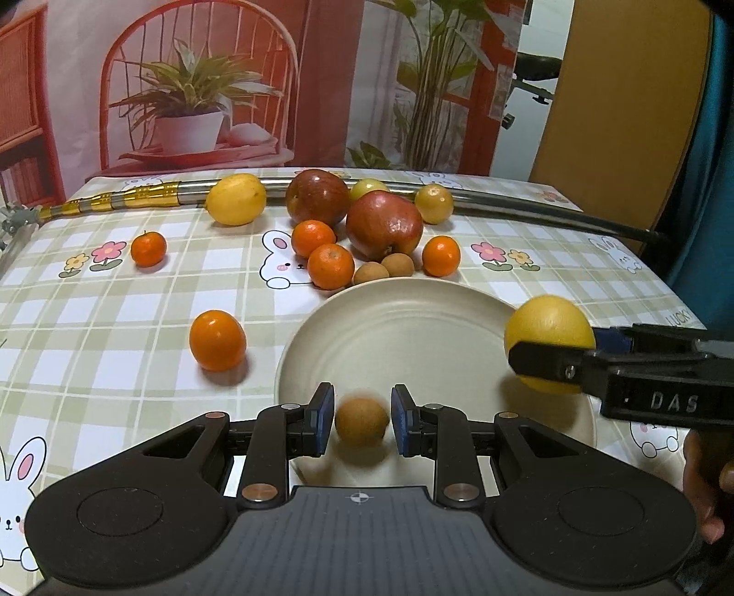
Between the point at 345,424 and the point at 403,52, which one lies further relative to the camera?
the point at 403,52

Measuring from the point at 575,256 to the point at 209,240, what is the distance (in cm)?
44.4

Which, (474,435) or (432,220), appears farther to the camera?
(432,220)

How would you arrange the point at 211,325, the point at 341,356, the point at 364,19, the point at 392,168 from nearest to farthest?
the point at 211,325 < the point at 341,356 < the point at 364,19 < the point at 392,168

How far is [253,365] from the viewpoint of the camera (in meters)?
0.211

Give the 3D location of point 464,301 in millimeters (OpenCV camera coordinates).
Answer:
(79, -6, 253)

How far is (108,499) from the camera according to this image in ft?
0.153

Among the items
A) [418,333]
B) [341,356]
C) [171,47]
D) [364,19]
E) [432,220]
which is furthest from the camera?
[364,19]

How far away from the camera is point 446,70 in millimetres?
598

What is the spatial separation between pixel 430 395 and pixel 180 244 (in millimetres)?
269

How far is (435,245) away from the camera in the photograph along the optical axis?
0.976 ft

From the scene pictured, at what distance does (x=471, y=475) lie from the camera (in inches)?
2.59

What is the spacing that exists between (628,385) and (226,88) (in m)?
0.716

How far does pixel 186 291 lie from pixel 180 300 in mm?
10

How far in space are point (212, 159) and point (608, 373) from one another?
2.381 ft

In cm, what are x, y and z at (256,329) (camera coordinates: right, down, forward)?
(-7.3, 1.4, 23.4)

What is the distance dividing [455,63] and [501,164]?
1.605ft

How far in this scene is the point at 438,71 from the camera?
59.7 cm

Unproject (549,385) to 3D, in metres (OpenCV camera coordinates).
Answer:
(0.102, 0.041, 0.161)

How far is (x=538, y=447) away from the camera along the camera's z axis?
0.080 m

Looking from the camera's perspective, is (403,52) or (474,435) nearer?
(474,435)

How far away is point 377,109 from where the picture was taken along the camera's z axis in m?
0.639

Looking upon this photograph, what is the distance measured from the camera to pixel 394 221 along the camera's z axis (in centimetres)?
28.5
